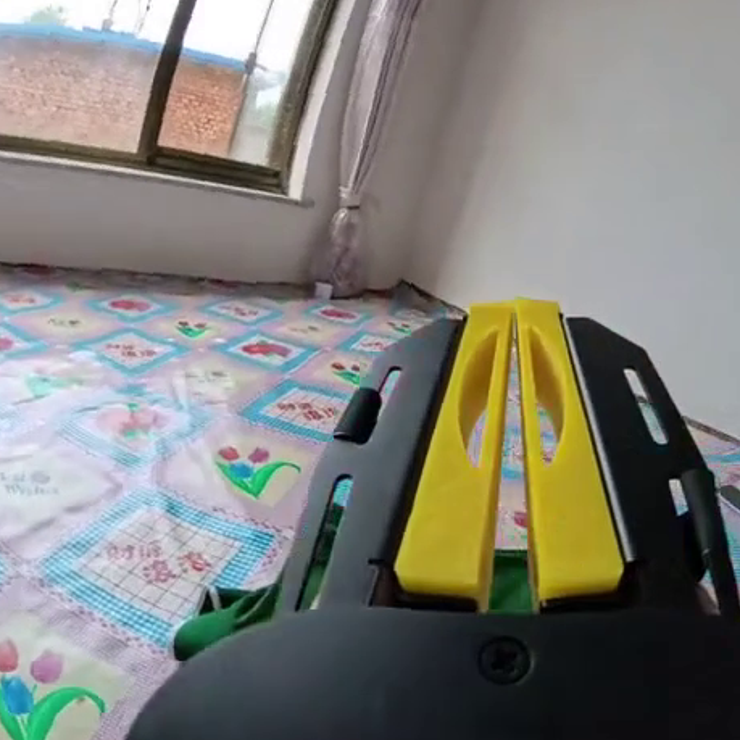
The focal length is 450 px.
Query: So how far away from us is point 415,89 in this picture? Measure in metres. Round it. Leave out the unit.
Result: 2.1
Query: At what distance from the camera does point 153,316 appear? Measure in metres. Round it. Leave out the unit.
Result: 1.4
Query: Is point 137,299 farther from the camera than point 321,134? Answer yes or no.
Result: no
